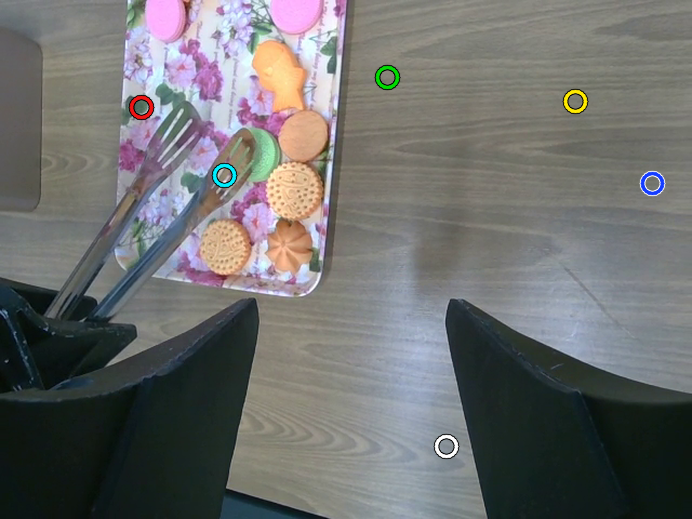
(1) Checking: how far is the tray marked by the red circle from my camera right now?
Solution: 39.8 cm
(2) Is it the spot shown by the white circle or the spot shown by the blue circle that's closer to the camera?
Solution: the spot shown by the blue circle
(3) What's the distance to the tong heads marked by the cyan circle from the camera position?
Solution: 32.8 cm
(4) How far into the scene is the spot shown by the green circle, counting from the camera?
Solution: 32.8 cm
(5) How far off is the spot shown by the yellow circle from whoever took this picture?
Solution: 28.9 cm
